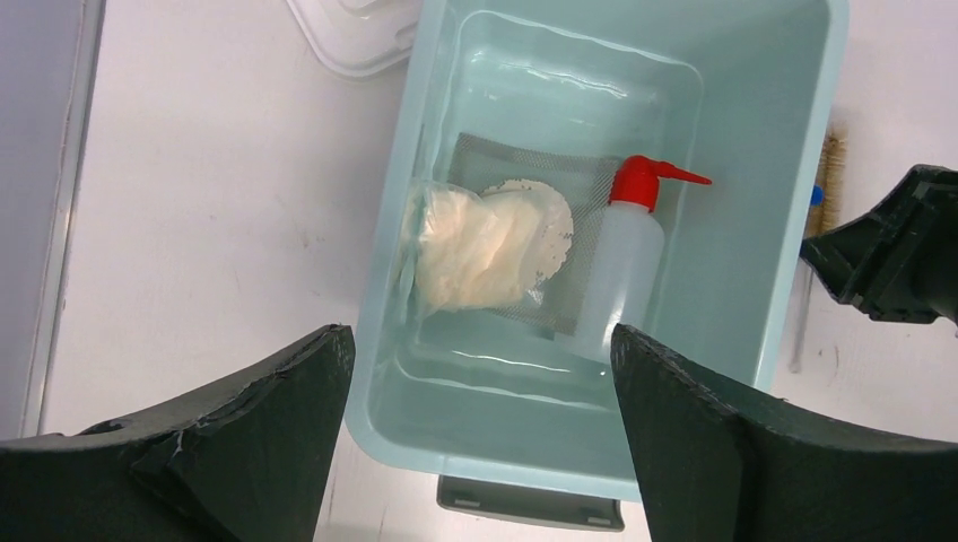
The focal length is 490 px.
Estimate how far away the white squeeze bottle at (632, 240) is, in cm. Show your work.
Real span ≈ 14.7 cm
Endpoints: (577, 355), (671, 163)
Apparent span = sqrt((671 - 577)^2 + (355 - 163)^2) = 214 px
Distance from the camera = focal length * real span / apparent span = 490 * 14.7 / 214 = 33.7 cm
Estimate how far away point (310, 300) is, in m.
0.366
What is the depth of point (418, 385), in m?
0.325
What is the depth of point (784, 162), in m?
0.260
